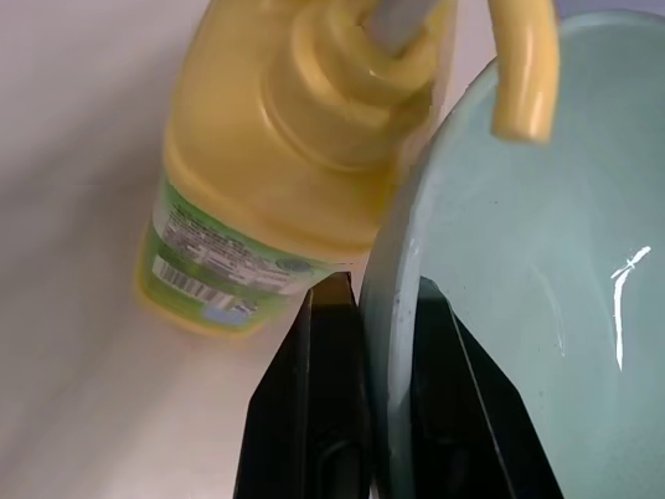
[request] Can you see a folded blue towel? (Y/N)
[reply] N.
[request] Between the point at (370, 404) and the mint-green bowl at (573, 282), what's the distance?
[reply] 9.5 centimeters.
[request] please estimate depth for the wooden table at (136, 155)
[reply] Not visible.
